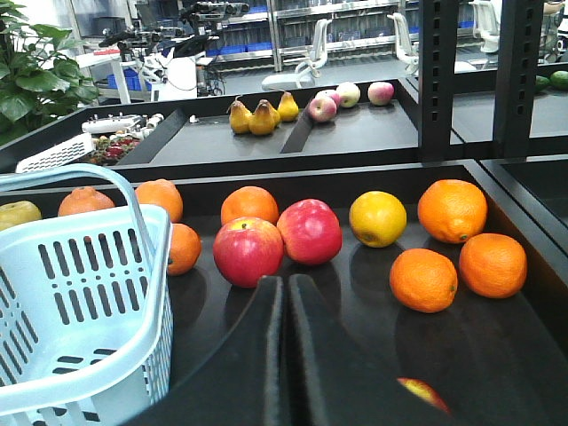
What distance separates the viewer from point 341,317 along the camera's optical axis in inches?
21.08

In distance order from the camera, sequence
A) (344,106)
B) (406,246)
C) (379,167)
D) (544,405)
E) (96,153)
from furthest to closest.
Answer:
(344,106)
(96,153)
(379,167)
(406,246)
(544,405)

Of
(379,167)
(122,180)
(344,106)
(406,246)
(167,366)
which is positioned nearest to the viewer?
(122,180)

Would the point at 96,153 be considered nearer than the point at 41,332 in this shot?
No

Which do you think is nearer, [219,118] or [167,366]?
[167,366]

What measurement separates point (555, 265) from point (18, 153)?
1.322 meters

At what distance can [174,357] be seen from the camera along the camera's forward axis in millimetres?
506

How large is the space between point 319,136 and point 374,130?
15.2cm

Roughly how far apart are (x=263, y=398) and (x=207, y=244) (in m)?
0.686

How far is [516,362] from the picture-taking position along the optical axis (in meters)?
0.449

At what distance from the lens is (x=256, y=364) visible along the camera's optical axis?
7.6cm

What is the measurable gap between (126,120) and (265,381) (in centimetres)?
149.0

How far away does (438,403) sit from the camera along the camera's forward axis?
32.9cm

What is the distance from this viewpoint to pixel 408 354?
471 millimetres

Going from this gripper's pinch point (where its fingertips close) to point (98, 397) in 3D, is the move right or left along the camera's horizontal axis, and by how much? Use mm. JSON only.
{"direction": "left", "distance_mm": 121}

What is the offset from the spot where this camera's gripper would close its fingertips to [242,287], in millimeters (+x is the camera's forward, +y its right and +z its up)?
(475, -53, -84)

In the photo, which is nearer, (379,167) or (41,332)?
(41,332)

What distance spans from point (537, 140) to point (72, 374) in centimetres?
88.1

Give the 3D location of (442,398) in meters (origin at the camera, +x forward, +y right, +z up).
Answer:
(0.418, 0.150, -0.183)

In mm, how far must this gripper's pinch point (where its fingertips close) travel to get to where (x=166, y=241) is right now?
342

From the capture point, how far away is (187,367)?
48.9 centimetres

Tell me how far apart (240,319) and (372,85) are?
4.708ft

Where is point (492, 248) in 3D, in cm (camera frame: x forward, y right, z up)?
(51.6, 24.3, -5.2)

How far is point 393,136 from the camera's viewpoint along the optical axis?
115.2 cm

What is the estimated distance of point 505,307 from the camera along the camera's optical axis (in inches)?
20.61

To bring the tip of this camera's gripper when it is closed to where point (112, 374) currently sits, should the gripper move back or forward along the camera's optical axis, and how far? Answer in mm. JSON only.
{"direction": "forward", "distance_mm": 161}

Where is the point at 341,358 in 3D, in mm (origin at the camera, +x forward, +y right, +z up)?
(78, 10, -28)
